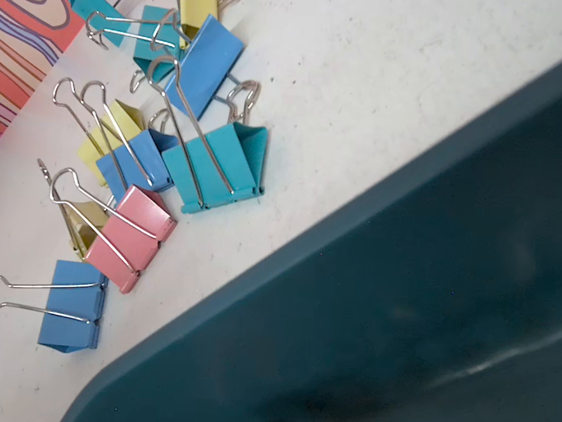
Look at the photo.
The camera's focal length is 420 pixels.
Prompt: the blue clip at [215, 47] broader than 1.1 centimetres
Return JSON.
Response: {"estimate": true}

